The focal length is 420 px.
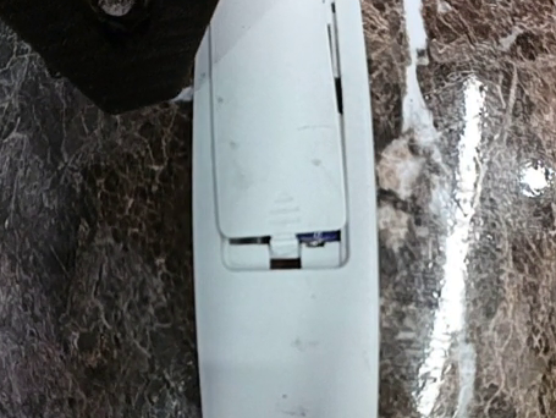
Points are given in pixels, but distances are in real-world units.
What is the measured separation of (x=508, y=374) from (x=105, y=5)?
0.502 feet

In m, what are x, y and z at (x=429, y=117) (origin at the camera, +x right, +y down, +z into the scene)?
(0.038, -0.023, 0.099)

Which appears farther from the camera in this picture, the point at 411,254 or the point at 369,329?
the point at 411,254

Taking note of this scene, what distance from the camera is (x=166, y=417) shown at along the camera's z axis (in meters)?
0.10

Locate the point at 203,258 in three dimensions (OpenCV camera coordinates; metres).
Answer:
(-0.014, 0.009, 0.078)

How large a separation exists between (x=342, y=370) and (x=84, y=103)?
95mm

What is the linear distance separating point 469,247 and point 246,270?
0.06 metres

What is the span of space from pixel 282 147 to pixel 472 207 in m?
0.05

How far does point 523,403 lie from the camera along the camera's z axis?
90mm

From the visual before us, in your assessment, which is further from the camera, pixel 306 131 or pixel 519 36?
pixel 519 36

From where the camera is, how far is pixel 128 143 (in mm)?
104

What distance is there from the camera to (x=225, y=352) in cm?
7.6

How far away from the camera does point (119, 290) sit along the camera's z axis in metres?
0.10

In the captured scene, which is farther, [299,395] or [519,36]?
[519,36]

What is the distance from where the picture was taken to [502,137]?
0.10m

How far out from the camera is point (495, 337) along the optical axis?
3.64 inches

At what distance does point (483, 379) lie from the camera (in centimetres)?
9.2

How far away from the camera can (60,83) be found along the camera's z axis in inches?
4.24

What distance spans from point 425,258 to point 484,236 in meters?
0.02

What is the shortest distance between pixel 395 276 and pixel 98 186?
7.9 centimetres

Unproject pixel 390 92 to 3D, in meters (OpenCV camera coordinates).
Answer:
(0.028, -0.029, 0.100)
